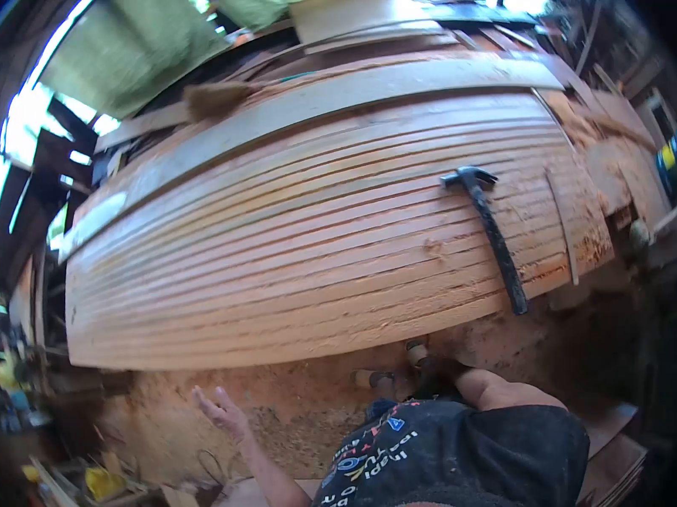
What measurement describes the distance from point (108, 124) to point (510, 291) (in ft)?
7.65

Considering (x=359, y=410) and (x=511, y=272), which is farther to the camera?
(x=359, y=410)

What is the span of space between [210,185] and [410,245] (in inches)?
21.10

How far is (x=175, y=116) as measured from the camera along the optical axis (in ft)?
2.85

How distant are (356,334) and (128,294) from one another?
0.65 meters

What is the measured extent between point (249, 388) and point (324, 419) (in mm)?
491

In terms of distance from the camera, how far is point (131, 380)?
4.172 feet

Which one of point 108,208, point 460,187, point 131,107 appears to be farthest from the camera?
point 131,107

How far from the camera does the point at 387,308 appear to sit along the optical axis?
19.16 inches

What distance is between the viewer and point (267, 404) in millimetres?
1229

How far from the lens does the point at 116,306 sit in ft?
1.82

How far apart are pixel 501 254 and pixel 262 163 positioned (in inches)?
23.46

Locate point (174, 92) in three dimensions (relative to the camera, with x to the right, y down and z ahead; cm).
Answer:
(-79.2, -81.1, 91.0)

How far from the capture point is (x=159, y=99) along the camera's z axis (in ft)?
3.06

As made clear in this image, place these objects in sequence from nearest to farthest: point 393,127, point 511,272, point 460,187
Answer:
1. point 511,272
2. point 460,187
3. point 393,127

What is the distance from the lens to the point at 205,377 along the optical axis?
4.538 ft

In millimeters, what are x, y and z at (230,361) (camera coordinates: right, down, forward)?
(-233, 236, 495)

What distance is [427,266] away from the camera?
19.33 inches

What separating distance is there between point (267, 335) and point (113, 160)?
4.404 feet

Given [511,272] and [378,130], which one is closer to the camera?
[511,272]

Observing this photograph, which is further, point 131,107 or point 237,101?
point 131,107

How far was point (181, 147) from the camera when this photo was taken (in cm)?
69.1

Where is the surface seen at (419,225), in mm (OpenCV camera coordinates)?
(166, -59, 516)
